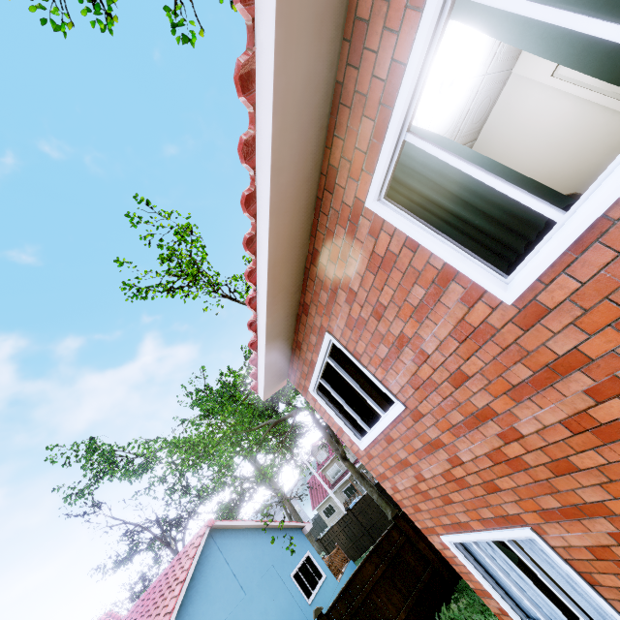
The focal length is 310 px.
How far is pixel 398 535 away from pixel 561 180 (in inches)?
402

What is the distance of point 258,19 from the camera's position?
1.92 metres

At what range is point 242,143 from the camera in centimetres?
254

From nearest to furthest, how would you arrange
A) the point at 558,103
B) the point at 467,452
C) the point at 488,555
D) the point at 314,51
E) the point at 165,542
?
the point at 314,51 → the point at 467,452 → the point at 488,555 → the point at 558,103 → the point at 165,542

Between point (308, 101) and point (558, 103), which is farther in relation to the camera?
point (558, 103)

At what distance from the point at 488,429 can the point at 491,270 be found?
1.65 meters

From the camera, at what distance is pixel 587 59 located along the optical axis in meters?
1.52

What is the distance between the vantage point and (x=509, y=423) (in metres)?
2.73

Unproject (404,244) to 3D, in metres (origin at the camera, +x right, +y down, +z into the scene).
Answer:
(0.81, -0.56, 2.66)

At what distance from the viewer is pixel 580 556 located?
284 centimetres

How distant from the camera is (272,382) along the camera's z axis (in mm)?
6027

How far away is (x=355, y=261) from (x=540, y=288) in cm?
163

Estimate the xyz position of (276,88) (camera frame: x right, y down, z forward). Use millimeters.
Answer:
(-228, -1512, 2117)

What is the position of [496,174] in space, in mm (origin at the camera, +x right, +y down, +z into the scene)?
(1230, -891, 2045)

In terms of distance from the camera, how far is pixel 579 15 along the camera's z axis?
4.52 ft

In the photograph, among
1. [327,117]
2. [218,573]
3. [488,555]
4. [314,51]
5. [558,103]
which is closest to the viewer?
[314,51]

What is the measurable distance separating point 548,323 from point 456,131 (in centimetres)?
376

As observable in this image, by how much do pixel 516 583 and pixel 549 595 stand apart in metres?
1.42

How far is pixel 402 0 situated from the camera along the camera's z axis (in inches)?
72.3

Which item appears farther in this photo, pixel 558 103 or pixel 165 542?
pixel 165 542

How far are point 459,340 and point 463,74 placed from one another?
332cm

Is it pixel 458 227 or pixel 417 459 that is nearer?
pixel 458 227

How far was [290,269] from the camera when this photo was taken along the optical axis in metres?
3.77
